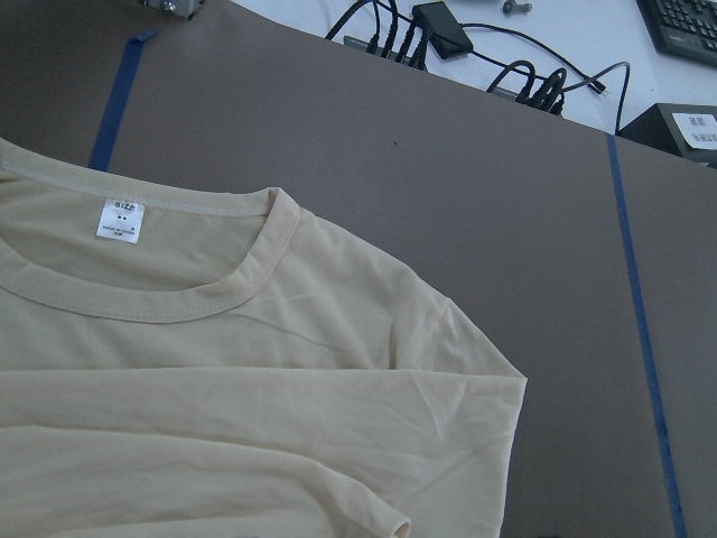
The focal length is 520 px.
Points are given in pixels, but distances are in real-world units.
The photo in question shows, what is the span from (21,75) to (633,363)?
1.469 feet

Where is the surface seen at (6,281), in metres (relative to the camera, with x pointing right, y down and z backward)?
(-0.175, 0.005, -0.258)

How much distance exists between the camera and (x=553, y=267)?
39.4 cm

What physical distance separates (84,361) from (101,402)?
2.3cm

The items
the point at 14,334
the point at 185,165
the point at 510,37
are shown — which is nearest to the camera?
the point at 14,334

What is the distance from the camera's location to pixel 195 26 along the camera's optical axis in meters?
0.36

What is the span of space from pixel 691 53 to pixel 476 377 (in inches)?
28.56

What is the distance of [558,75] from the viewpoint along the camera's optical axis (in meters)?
0.55

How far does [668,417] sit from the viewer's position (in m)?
0.38

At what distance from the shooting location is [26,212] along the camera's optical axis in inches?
10.77

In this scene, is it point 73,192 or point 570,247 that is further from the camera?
point 570,247

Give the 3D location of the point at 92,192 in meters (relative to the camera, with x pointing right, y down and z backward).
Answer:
(-0.149, -0.044, -0.290)

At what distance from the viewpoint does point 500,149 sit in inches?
16.60

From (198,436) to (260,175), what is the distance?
162mm

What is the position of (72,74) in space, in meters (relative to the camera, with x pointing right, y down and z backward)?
(-0.173, -0.119, -0.313)

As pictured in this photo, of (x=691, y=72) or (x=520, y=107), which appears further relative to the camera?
(x=691, y=72)

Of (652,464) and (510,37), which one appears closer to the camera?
(652,464)

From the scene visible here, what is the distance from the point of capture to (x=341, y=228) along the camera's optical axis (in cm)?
34.1

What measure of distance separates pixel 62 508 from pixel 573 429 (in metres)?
0.30

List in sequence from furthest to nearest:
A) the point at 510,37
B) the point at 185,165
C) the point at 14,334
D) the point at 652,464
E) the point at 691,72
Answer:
1. the point at 691,72
2. the point at 510,37
3. the point at 652,464
4. the point at 185,165
5. the point at 14,334

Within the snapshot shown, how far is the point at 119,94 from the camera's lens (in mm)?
319

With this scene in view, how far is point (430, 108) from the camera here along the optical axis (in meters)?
0.41
